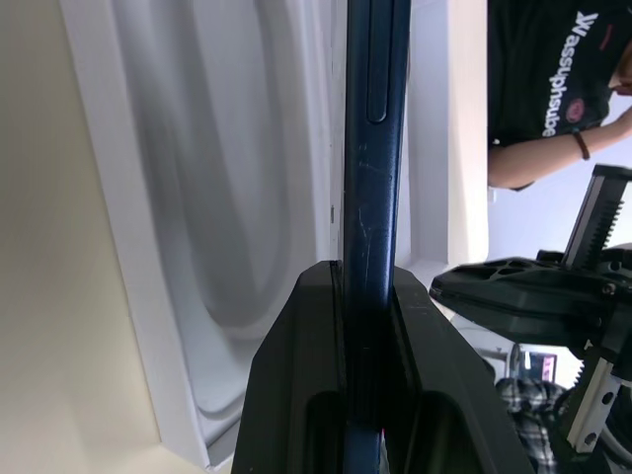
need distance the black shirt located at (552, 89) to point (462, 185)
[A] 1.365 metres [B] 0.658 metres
B
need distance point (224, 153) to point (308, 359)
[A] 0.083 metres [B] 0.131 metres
A
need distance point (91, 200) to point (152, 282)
0.027 metres
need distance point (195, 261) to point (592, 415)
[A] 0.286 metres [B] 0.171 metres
B
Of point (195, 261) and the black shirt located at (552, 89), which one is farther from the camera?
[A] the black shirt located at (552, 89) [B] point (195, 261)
A
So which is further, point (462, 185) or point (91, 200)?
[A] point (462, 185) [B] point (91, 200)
A
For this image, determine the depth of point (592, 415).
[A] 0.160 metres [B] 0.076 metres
A
